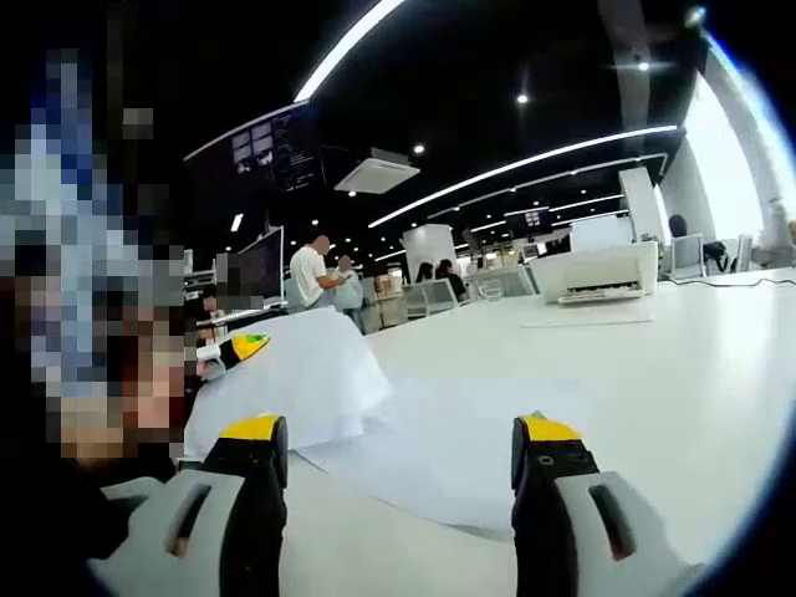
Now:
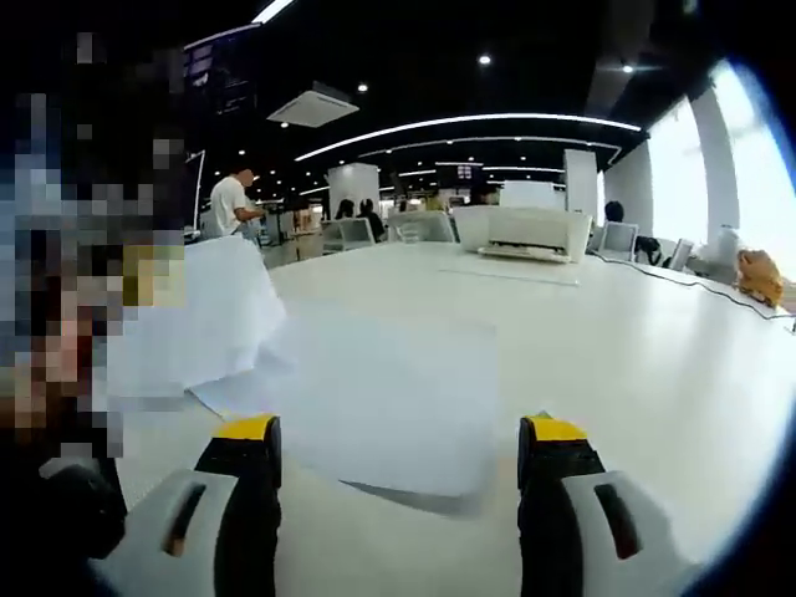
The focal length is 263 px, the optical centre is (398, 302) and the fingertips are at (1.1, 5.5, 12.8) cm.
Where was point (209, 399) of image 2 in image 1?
[318, 460]
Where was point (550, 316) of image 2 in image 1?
[628, 358]
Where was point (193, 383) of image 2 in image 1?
[299, 445]
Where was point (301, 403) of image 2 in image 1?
[409, 463]
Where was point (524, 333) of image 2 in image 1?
[604, 380]
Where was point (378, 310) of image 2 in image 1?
[471, 373]
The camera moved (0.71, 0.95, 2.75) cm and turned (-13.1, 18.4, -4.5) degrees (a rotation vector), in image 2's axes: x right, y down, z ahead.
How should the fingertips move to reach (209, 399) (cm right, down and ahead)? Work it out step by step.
Match in image 1: (318, 460)
Lens distortion: too large to triangulate
Estimated depth ≈ 14.5 cm
Right of the camera ≈ -13.8 cm
Down from the camera ≈ 7.1 cm
Offset = (right, down, depth) - fingertips = (-13.8, 7.1, 14.5) - (1.1, 5.5, 12.8) = (-14.9, 1.6, 1.7) cm
Between the fingers? no
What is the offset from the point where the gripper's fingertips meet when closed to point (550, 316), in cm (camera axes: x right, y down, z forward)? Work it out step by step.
Match in image 1: (628, 358)
Lens distortion: too large to triangulate
Estimated depth ≈ 27.8 cm
Right of the camera ≈ 18.3 cm
Down from the camera ≈ 1.6 cm
Offset = (right, down, depth) - fingertips = (18.3, 1.6, 27.8) - (1.1, 5.5, 12.8) = (17.2, -3.9, 15.0) cm
Between the fingers? no
